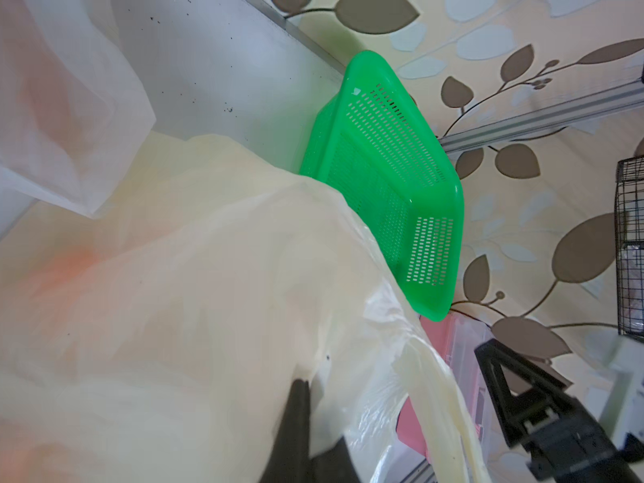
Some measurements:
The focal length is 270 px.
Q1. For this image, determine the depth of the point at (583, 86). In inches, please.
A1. It's roughly 20.3 in from the lens.

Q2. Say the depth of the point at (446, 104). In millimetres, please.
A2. The point at (446, 104) sits about 579 mm away.

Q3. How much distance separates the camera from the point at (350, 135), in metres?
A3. Its depth is about 0.451 m.

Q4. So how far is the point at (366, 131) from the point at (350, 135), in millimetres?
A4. Looks like 27 mm.

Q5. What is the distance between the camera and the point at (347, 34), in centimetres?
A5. Close to 41.0 cm.

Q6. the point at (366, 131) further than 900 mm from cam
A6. no

